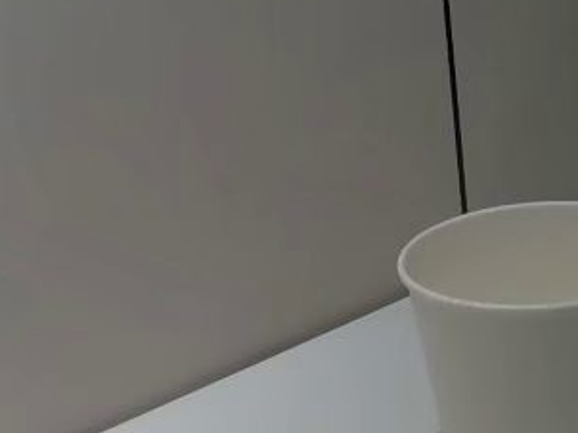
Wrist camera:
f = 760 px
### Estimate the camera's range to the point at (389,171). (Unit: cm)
About 48.7 cm

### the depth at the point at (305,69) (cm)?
About 44.0 cm

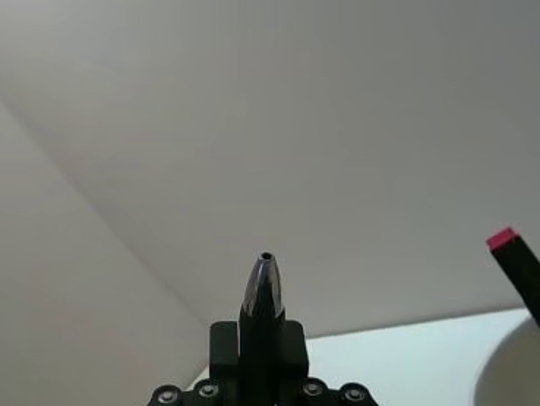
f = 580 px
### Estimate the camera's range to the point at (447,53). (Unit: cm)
About 38.6 cm

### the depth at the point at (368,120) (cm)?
About 46.6 cm

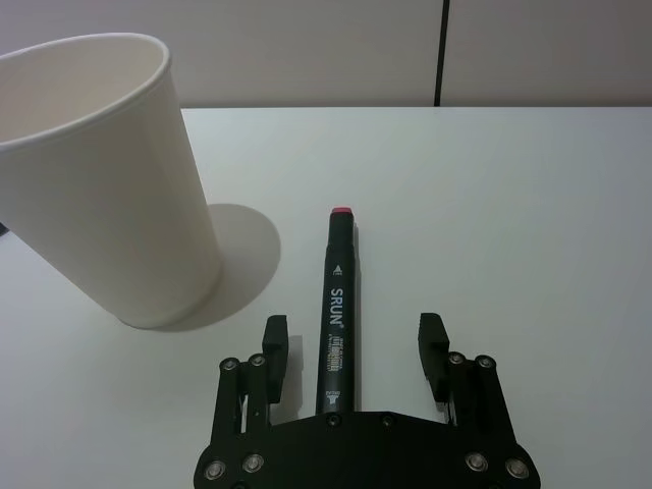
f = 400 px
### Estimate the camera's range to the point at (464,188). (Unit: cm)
About 24.1 cm

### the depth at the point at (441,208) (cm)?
About 23.1 cm

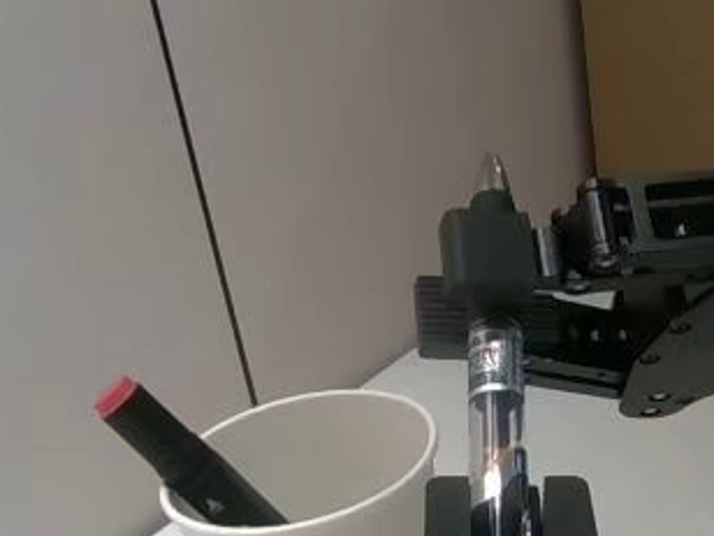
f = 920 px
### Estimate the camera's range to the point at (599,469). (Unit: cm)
About 45.5 cm

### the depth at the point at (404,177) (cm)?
About 64.8 cm

